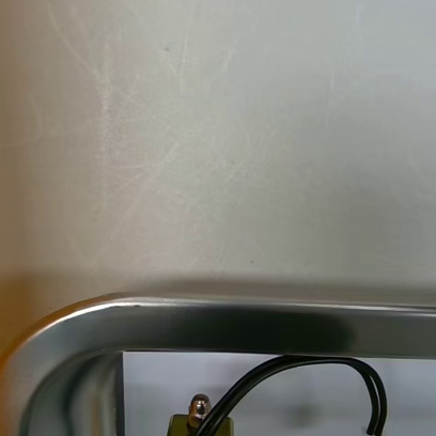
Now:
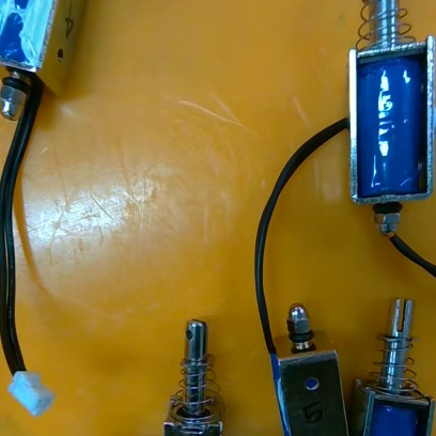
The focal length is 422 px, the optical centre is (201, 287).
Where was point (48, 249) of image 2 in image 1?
out of view
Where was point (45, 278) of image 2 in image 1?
out of view
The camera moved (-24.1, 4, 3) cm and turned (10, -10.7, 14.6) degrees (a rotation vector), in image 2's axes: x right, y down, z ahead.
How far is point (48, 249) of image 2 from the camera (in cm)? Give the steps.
Match in image 1: out of view, so can't triangulate
Estimated depth: about 10.9 cm
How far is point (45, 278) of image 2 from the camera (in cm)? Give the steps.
Match in image 1: out of view, so can't triangulate
Estimated depth: about 11.0 cm
